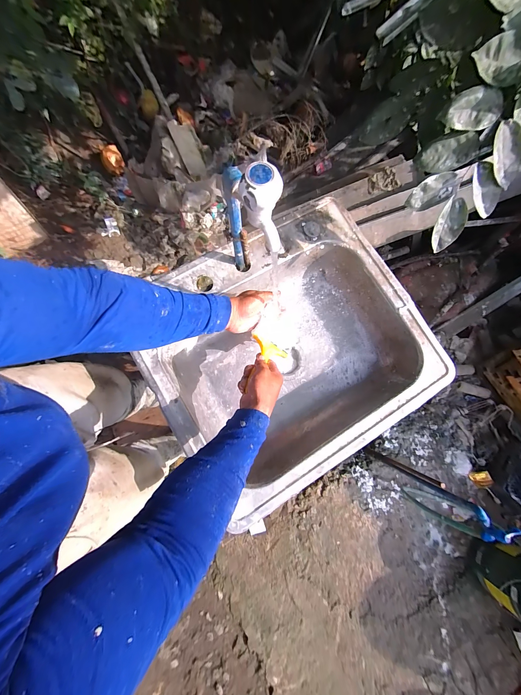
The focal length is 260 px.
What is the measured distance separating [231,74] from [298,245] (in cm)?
235.0

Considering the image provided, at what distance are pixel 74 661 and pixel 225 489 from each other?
0.209 metres

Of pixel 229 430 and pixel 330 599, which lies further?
pixel 330 599

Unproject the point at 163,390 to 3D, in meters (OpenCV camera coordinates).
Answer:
(-0.202, 0.090, 0.543)

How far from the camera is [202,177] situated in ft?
5.772

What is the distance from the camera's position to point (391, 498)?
4.381ft

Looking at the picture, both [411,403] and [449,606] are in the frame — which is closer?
[411,403]

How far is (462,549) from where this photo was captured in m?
1.262

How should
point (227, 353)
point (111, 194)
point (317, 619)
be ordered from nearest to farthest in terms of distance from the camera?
point (227, 353) → point (317, 619) → point (111, 194)

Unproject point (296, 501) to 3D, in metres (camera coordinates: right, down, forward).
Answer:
(0.183, 0.790, 1.326)

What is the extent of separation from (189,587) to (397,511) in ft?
4.627

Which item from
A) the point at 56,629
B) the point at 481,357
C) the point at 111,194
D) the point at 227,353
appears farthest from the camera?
the point at 111,194

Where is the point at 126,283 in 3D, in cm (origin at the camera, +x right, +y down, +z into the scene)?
(-19.0, -9.0, 36.7)

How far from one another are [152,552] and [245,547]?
4.085 ft

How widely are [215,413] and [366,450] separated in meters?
1.042

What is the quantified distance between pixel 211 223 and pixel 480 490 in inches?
89.46

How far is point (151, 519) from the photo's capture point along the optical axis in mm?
323

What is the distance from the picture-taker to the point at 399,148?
5.622ft

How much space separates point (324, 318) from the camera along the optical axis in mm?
745

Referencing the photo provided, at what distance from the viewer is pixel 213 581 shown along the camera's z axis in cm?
123.8

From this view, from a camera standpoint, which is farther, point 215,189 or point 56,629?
point 215,189

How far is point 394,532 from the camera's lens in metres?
1.289

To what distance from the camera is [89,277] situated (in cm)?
33.8
